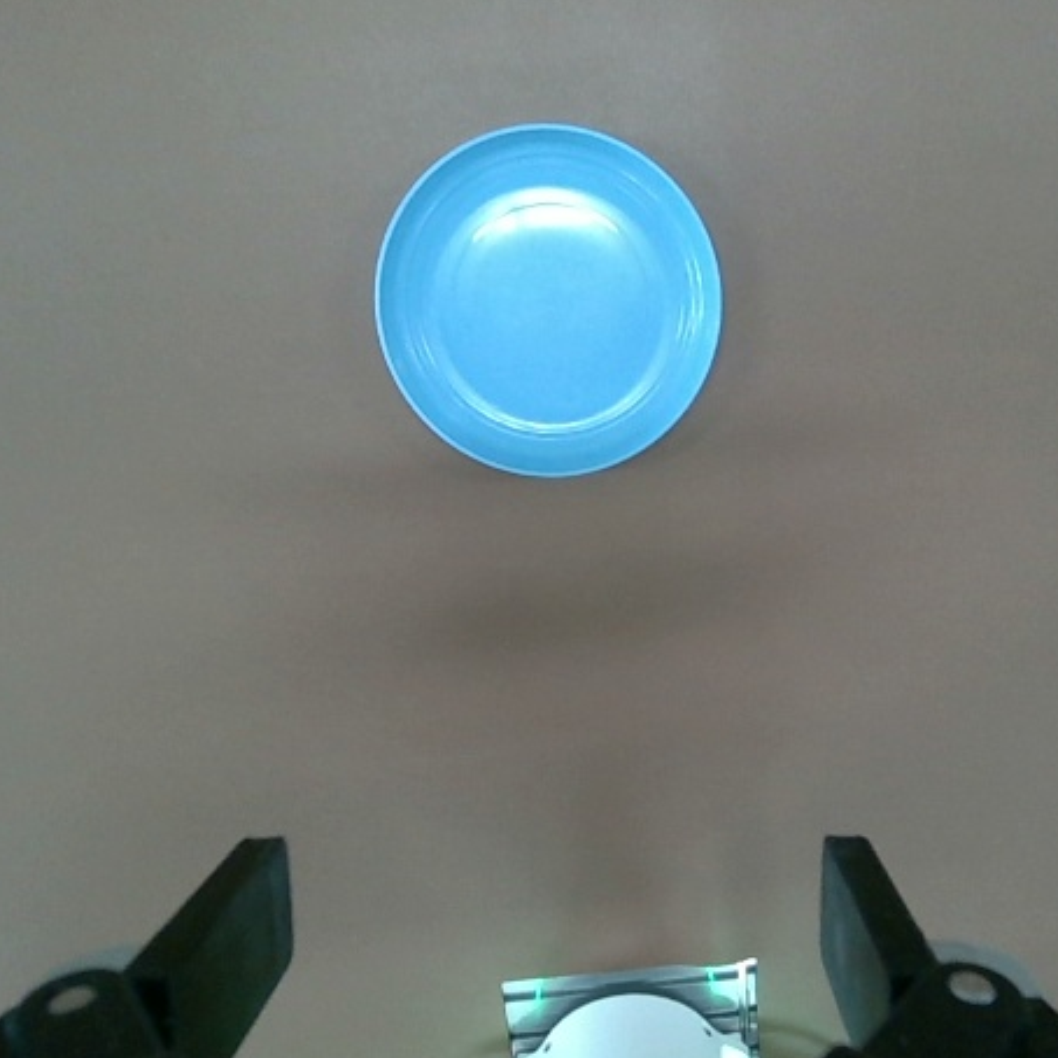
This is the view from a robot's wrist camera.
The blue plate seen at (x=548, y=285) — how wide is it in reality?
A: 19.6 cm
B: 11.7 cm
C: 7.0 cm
A

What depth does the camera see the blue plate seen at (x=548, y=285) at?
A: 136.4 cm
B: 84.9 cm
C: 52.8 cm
C

